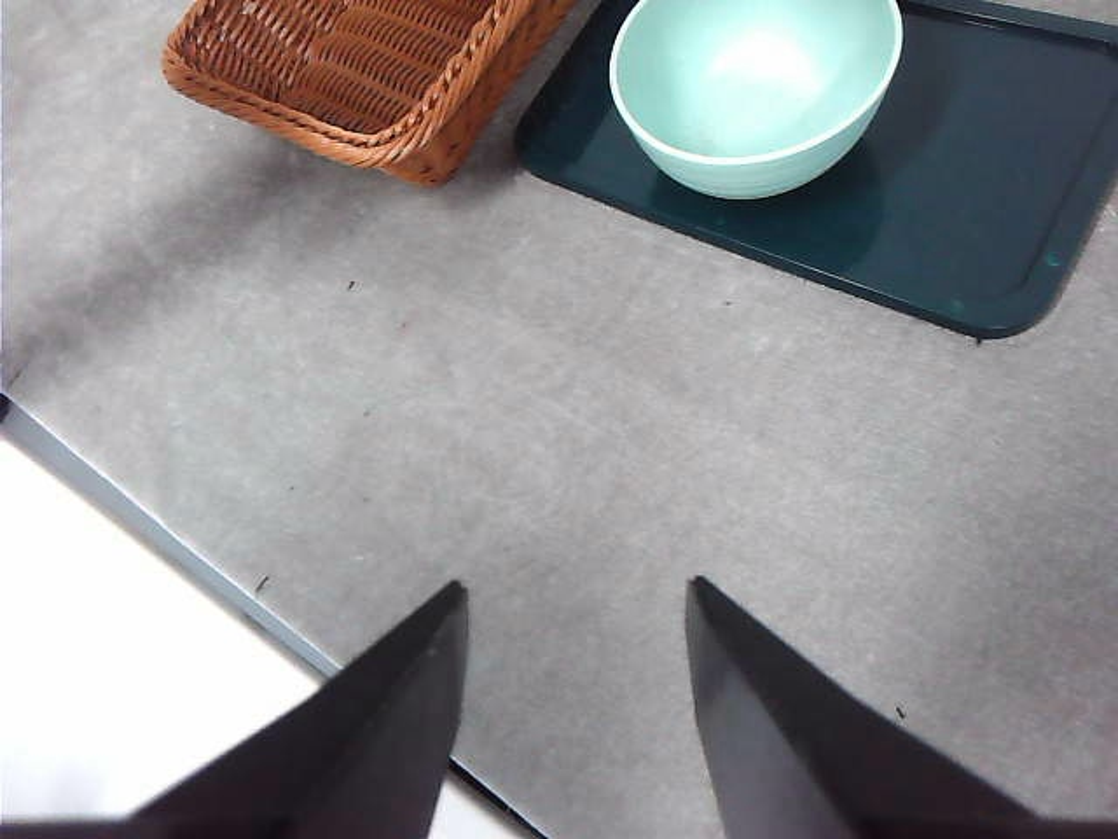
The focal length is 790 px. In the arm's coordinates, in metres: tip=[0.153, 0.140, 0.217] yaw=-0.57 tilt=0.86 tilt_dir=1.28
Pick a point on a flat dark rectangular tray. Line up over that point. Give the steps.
Flat dark rectangular tray: pixel (979, 194)
Spot straight below the gripper: (733, 718)
Offset right in the image ≈ 0.123 m
Offset up in the image ≈ 0.210 m
Image right, in the arm's axes = (cos(yaw), sin(yaw)) = (cos(-0.57), sin(-0.57)) = (0.842, -0.540)
Image up, in the arm's axes = (-sin(yaw), cos(yaw)) = (0.540, 0.842)
Move = offset right × image right + offset up × image up = 0.123 × (0.842, -0.540) + 0.210 × (0.540, 0.842) = (0.217, 0.110) m
Target = tip + move = (0.153, 0.140) + (0.217, 0.110) = (0.370, 0.250) m
Length of the move = √(0.217² + 0.110²) = 0.243 m
Lined up before moving (within 0.02 m)? 0.243 ≥ 0.02, so no
